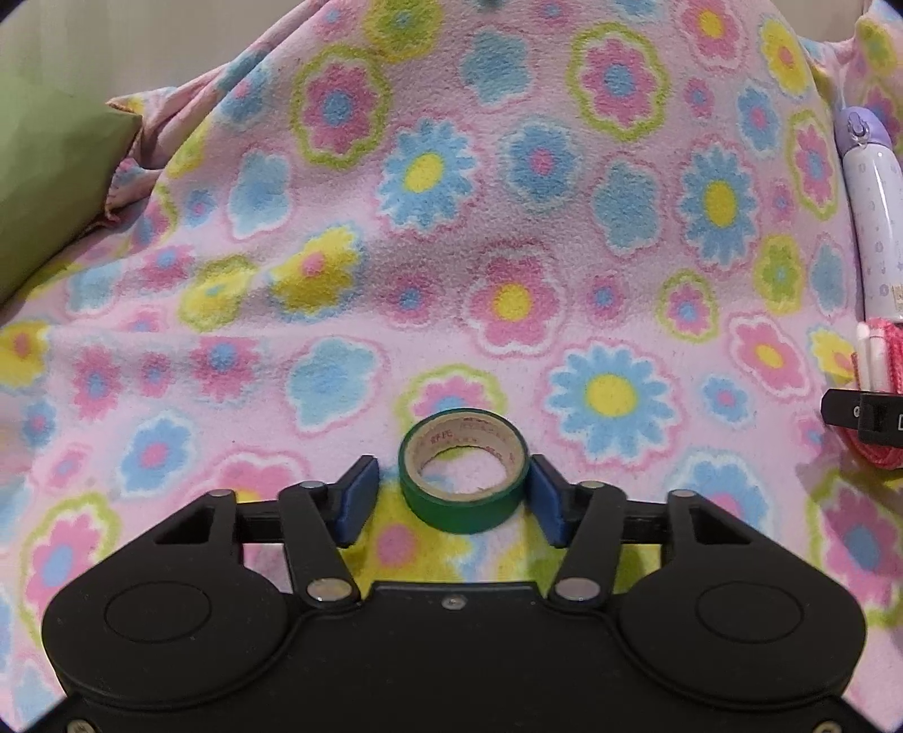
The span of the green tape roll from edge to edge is 0.04 m.
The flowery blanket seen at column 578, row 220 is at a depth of 0.23 m.
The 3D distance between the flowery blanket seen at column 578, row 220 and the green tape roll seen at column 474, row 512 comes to 0.17 m.
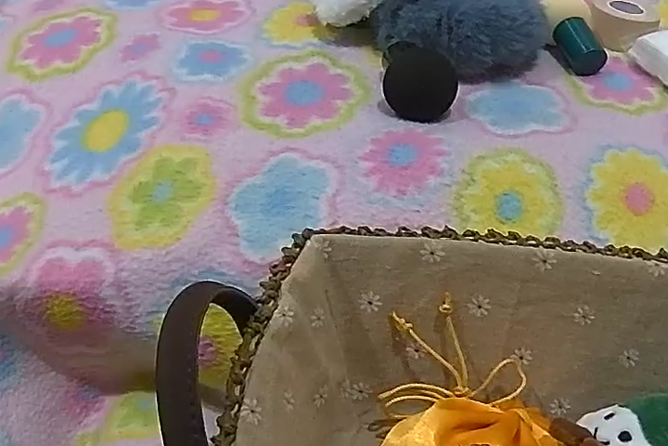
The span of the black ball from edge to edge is 0.04 m.
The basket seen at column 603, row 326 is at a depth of 0.30 m.
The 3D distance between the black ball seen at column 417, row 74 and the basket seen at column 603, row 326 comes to 0.15 m.
